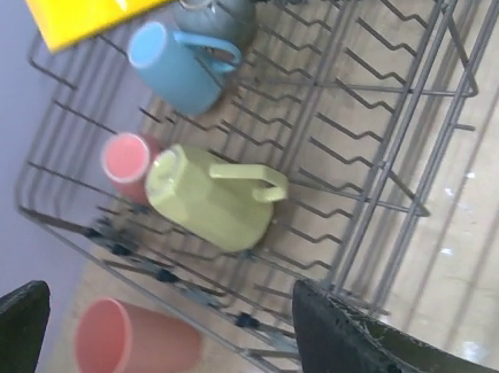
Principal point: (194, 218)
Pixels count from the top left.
In the camera's frame, with x right, y down, z forward, what is the (x, y, z) position of the salmon tumbler in cm?
(-6.0, 11.7, 42.6)
Determine the 3D coordinates of the pink cup in the camera frame, defined as x right, y down, z forward, and express them in cm.
(-7.5, -6.4, 49.3)
